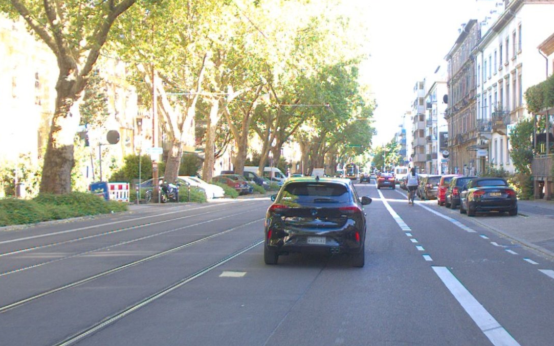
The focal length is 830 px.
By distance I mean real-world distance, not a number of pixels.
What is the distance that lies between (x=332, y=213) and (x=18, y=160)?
4099 cm

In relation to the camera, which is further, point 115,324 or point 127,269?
point 127,269

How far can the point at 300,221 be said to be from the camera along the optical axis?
13.1 metres

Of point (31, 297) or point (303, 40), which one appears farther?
point (303, 40)

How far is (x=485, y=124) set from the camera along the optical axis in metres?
66.6

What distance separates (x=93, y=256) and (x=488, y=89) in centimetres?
5712

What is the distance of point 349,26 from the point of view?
200 ft

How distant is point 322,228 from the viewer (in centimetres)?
1297

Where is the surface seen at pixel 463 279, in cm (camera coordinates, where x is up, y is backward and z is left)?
(-152, -1213, -278)

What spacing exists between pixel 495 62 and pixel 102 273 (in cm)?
5708

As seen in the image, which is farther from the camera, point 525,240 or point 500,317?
point 525,240

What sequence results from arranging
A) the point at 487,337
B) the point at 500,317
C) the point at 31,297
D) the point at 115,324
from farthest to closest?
the point at 31,297 > the point at 500,317 > the point at 115,324 > the point at 487,337

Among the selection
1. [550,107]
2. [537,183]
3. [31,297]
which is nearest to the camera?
[31,297]

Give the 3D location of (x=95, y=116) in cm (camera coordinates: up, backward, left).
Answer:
(367, -5766, 1220)

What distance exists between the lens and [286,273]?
1256 centimetres

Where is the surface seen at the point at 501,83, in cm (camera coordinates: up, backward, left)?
(651, -6169, -1705)

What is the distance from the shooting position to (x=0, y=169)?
5120 centimetres

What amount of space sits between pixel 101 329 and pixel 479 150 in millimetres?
69725

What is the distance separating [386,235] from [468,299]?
10.9 metres

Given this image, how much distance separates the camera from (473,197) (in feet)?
97.8

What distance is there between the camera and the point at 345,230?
13.0 meters

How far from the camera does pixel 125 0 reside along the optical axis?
30471 millimetres

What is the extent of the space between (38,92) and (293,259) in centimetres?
4794
